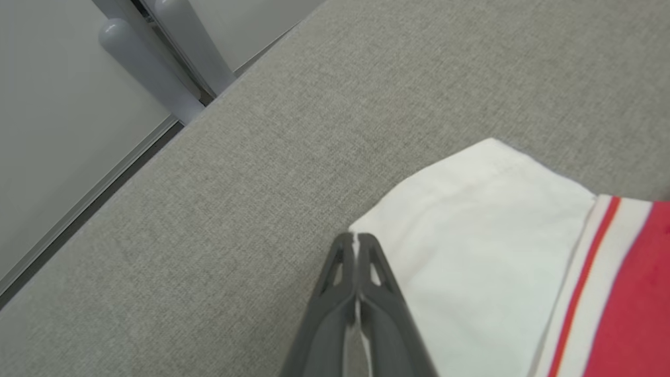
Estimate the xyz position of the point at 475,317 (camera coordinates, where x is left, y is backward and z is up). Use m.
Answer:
(-0.058, -0.124, -0.053)

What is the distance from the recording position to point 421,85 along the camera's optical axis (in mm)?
180

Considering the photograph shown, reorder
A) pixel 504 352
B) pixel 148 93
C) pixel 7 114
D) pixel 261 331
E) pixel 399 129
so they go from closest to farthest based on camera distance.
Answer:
pixel 504 352
pixel 261 331
pixel 399 129
pixel 7 114
pixel 148 93

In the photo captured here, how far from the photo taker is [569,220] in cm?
13.3

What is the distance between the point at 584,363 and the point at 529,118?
11.6cm

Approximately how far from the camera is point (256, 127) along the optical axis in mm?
182

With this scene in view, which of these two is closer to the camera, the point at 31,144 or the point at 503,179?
the point at 503,179

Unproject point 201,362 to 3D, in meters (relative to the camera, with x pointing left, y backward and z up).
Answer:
(0.058, -0.138, -0.076)

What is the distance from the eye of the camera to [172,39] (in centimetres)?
42.6

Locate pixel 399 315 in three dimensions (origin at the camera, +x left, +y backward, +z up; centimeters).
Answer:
(-1.5, -7.1, -2.9)

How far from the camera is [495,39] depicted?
18.1cm

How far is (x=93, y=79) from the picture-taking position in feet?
1.307

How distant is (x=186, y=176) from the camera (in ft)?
0.575

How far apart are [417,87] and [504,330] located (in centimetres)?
13.0

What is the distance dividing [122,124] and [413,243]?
1.549 ft

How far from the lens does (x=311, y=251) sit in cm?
15.1

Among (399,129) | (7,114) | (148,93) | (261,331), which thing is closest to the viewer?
(261,331)

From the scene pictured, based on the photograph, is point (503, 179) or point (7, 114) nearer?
point (503, 179)

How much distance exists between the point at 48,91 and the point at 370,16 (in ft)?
1.200

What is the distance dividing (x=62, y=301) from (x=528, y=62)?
10.54 inches

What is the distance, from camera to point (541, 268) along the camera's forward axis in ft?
0.416

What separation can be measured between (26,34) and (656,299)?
506 millimetres

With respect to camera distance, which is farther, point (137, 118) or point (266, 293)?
point (137, 118)
